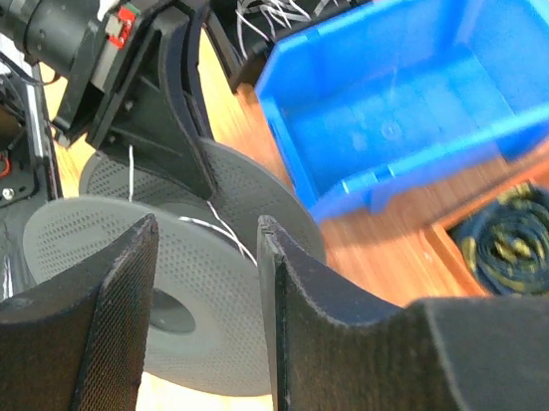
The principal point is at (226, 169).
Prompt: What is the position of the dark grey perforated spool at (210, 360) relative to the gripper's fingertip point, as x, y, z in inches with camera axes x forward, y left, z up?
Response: [5.5, 0.2, -4.3]

